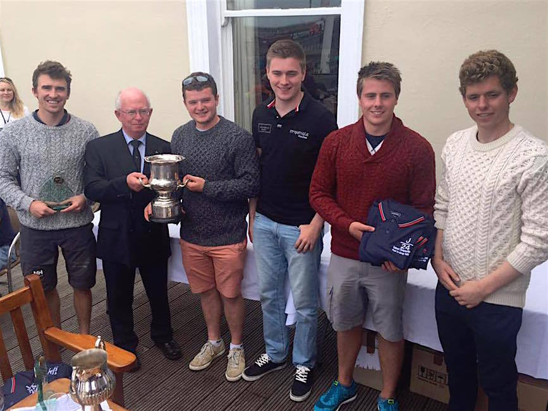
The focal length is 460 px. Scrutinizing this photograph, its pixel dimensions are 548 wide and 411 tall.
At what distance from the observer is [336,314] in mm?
2273

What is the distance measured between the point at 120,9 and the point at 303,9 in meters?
1.75

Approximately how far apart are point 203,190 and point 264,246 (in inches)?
17.7

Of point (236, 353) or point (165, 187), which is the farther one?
point (236, 353)

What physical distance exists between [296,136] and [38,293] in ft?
4.44

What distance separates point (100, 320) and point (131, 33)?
2.57 metres

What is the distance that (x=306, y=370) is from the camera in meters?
2.63

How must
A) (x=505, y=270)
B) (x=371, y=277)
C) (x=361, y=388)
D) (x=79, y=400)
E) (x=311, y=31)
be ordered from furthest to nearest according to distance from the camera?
(x=311, y=31), (x=361, y=388), (x=371, y=277), (x=505, y=270), (x=79, y=400)

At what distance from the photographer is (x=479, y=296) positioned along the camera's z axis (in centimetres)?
176

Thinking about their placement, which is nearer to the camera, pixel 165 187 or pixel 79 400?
pixel 79 400

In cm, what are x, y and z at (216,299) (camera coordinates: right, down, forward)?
(-36, 59, 283)

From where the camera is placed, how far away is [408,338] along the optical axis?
2383mm

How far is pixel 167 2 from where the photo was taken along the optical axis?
13.0 ft

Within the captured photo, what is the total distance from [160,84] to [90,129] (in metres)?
1.63

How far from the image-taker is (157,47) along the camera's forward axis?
4113 mm

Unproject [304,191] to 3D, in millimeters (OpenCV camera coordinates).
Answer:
(160, -72, 2359)

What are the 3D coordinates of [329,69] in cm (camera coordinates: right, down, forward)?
(44, -108, 361)

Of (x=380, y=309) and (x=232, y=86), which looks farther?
(x=232, y=86)

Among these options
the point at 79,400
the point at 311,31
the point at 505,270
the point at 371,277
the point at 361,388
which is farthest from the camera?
the point at 311,31

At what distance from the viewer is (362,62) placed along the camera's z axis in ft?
10.7

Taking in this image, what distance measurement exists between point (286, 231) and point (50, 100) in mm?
1515

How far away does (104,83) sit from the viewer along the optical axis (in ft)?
14.7

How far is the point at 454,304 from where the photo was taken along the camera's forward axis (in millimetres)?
1901
